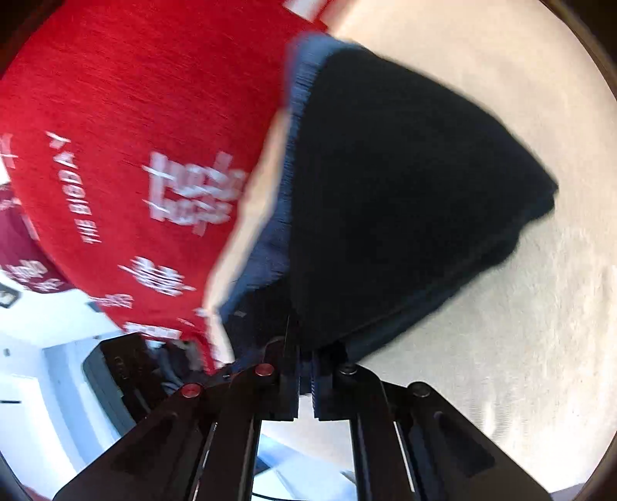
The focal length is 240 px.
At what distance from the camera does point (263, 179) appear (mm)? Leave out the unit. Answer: 282
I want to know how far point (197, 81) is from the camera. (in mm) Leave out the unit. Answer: 161
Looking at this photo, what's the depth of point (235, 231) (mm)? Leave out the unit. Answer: 401
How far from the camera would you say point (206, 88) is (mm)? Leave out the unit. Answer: 172
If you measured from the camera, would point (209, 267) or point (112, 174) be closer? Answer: point (112, 174)
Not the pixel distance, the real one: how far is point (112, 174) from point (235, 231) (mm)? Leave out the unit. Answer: 236
